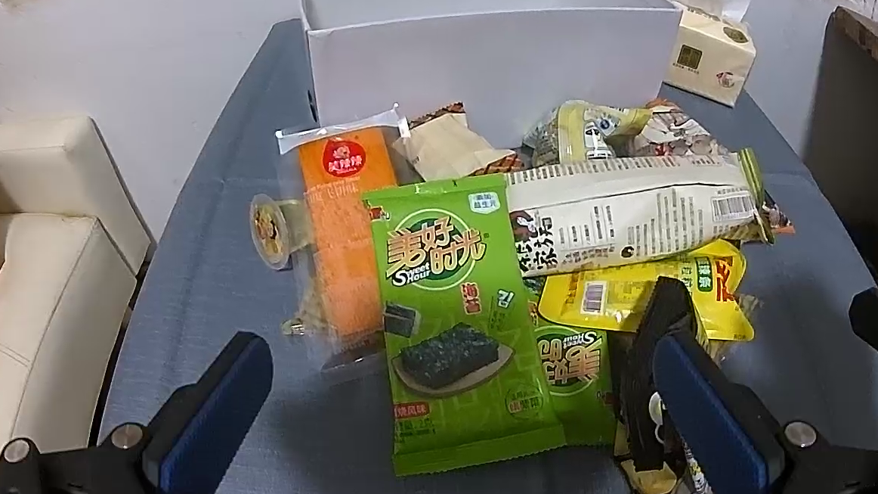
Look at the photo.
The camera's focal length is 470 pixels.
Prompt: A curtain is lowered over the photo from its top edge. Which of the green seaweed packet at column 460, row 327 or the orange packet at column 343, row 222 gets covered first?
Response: the orange packet

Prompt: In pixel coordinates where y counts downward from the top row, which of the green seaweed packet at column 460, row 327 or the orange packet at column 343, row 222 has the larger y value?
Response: the green seaweed packet

